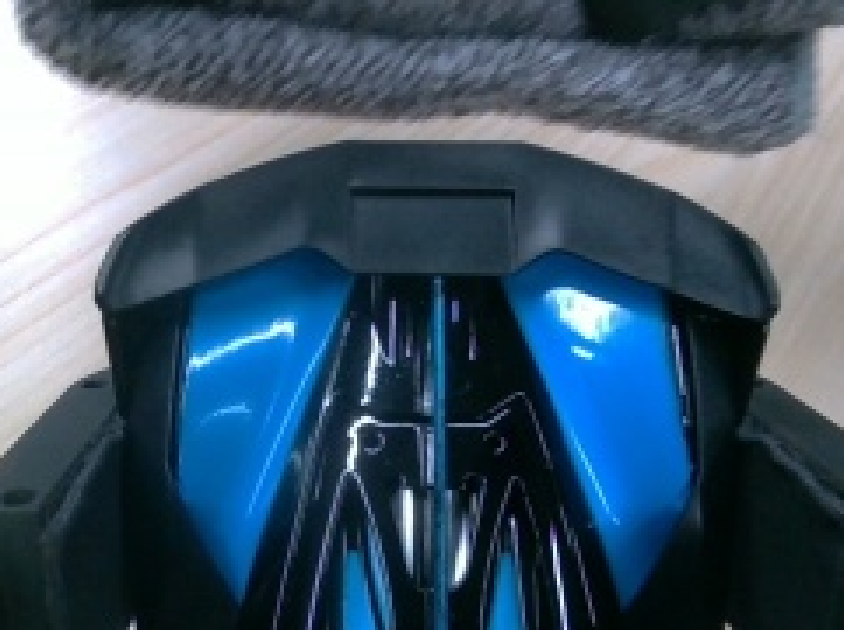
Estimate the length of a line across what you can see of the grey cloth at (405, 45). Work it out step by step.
Actual span ~ 13.8 cm
Edge pixels: (36, 45), (810, 45)
Apparent span = 810 - 36 = 774 px
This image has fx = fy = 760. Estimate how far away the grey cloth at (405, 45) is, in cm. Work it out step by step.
Distance from the camera = focal length * actual span / apparent span = 760 * 13.8 / 774 = 13.6 cm
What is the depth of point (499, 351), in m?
0.073
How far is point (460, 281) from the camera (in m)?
0.074
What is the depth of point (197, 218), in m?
0.073
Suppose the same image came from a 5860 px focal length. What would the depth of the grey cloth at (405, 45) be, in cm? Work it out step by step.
Distance from the camera = focal length * actual span / apparent span = 5860 * 13.8 / 774 = 104.5 cm
